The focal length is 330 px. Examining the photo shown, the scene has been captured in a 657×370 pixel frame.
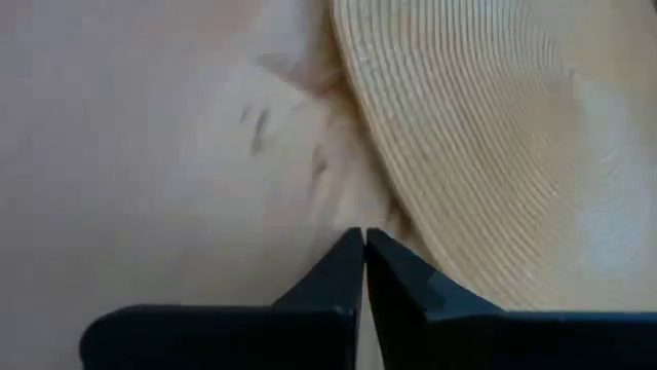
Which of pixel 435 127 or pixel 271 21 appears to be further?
pixel 435 127

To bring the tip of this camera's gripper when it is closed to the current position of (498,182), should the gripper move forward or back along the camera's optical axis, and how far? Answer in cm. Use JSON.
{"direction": "forward", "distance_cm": 3.2}

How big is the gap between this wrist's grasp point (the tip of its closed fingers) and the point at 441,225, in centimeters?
3.4

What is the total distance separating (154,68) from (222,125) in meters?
0.02

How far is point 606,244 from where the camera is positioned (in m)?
0.17

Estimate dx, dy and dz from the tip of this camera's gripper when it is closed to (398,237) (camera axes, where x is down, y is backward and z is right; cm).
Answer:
(-0.2, -0.5, 1.3)

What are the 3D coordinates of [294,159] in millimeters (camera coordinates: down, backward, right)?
(-9, -100, -11)

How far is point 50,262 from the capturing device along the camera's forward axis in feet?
0.23

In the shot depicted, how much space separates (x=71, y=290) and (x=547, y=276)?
172 mm

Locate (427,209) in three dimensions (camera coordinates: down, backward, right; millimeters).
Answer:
(8, -120, 35)

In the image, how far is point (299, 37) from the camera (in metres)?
0.11

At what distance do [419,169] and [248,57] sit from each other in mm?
69

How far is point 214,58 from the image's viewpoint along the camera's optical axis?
3.64 inches

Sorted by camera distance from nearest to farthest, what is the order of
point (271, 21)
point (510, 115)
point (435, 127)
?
point (271, 21), point (435, 127), point (510, 115)

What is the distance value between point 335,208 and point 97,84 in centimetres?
7.0

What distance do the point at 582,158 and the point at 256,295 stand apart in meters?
0.18

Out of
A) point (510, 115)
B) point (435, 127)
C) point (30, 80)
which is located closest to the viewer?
point (30, 80)

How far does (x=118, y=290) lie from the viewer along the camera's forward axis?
0.07 meters

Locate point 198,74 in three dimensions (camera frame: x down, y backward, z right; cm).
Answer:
(-3.1, -9.0, -3.6)

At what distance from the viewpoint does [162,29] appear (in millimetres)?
87

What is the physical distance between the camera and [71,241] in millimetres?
72

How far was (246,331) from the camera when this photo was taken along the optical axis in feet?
0.11

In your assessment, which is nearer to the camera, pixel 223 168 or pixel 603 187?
pixel 223 168

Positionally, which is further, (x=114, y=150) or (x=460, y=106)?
(x=460, y=106)

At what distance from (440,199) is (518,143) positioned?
0.06m

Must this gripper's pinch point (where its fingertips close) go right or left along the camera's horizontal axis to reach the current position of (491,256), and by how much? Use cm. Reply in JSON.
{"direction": "right", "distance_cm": 5.4}

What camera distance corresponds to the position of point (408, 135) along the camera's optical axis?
12.1cm
